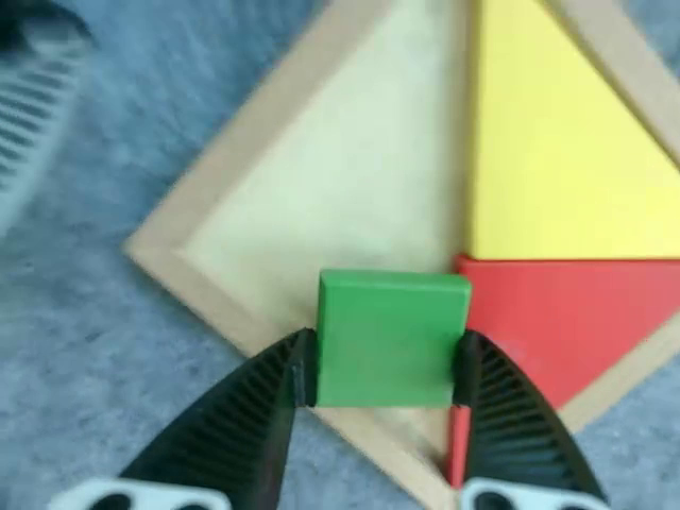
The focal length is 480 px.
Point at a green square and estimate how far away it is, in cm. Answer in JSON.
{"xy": [393, 334], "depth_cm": 11.1}
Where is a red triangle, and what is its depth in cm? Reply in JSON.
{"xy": [570, 318], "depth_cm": 12.1}
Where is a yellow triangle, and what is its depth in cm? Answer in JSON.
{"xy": [563, 148], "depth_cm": 11.1}
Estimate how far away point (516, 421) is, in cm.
8.9
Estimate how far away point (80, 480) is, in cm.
14.6
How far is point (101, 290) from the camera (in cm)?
13.1
